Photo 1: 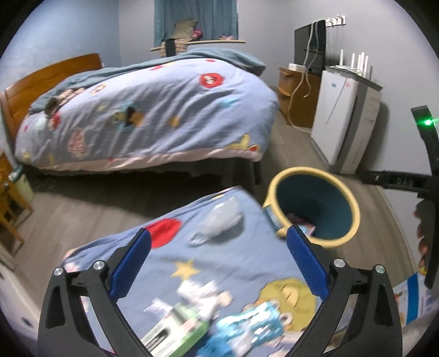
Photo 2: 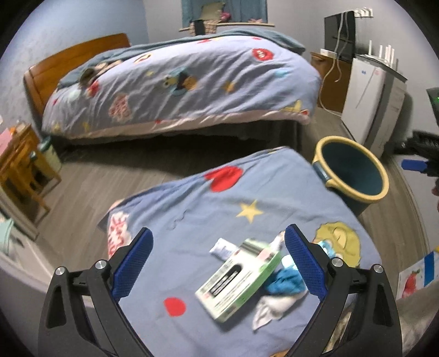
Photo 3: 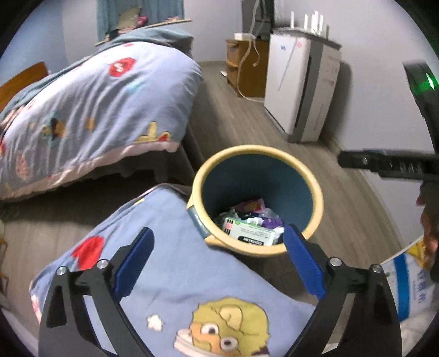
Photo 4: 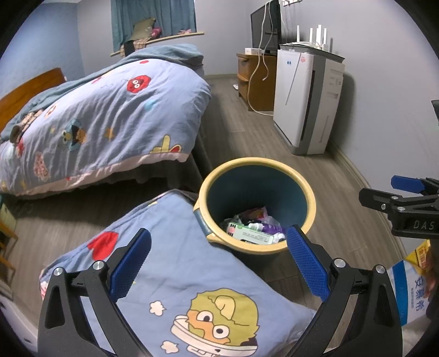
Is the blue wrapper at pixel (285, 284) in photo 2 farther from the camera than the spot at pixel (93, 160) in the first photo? No
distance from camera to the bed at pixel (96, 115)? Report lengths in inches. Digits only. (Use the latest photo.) 16.1
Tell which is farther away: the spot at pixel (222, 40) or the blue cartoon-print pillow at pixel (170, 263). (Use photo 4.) spot at pixel (222, 40)
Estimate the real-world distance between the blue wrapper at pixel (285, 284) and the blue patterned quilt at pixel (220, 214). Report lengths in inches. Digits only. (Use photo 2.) 7.4
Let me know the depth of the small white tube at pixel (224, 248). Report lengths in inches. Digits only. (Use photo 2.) 11.1
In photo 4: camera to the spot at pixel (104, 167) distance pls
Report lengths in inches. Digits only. 17.5
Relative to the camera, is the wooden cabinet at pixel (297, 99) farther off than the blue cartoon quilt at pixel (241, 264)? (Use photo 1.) Yes
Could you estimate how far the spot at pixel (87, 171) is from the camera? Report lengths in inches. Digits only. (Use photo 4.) 18.4
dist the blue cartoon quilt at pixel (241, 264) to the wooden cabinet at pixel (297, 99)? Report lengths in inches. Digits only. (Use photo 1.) 53.0
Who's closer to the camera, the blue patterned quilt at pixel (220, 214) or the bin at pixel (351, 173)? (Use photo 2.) blue patterned quilt
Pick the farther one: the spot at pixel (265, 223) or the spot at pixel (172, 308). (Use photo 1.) spot at pixel (265, 223)
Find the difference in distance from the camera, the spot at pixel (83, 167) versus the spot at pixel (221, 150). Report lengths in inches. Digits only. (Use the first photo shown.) 8.1
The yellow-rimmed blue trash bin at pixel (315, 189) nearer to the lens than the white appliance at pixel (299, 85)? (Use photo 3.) Yes
